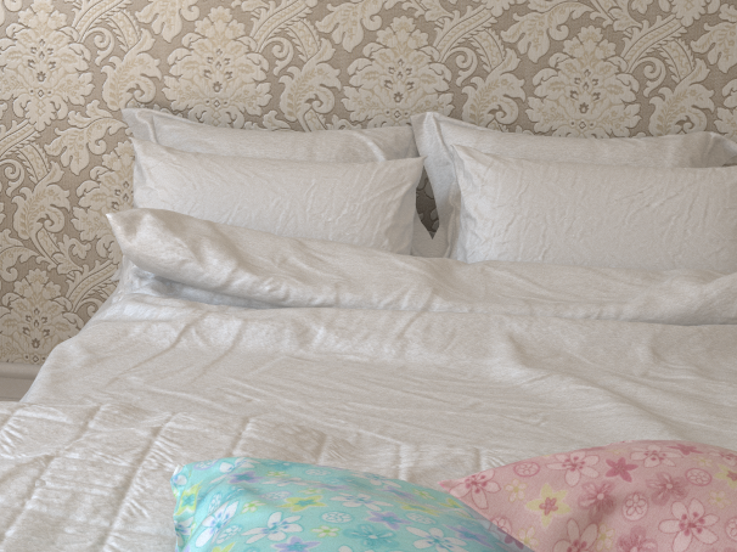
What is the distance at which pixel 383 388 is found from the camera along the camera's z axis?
145cm

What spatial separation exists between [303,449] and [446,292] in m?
0.64

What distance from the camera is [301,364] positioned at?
1.52 meters

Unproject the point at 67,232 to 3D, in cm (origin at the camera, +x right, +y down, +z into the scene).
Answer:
(-64, -9, 225)

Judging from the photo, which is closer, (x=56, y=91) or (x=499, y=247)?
(x=499, y=247)

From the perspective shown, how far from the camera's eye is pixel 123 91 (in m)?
2.16

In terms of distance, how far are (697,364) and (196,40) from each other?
1142 millimetres

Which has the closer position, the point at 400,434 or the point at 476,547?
the point at 476,547

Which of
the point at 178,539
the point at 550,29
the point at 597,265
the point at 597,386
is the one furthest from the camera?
the point at 550,29

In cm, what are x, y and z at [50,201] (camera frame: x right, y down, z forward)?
(-67, -15, 223)

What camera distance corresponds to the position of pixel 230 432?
3.64 ft

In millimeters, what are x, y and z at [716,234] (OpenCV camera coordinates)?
(592, -76, 1890)

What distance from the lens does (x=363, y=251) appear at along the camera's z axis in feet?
5.83

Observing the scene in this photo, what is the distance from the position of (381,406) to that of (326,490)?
1.87 feet

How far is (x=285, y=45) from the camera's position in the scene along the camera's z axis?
2138mm

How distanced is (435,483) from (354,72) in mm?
1238

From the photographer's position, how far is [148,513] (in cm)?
98

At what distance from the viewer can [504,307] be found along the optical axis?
5.51 ft

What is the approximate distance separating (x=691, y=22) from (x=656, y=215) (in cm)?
48

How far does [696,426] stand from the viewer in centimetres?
141

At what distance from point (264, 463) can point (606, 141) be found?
53.4 inches

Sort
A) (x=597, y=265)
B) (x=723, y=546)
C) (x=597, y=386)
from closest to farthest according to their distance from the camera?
(x=723, y=546), (x=597, y=386), (x=597, y=265)

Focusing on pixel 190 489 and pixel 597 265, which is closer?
pixel 190 489
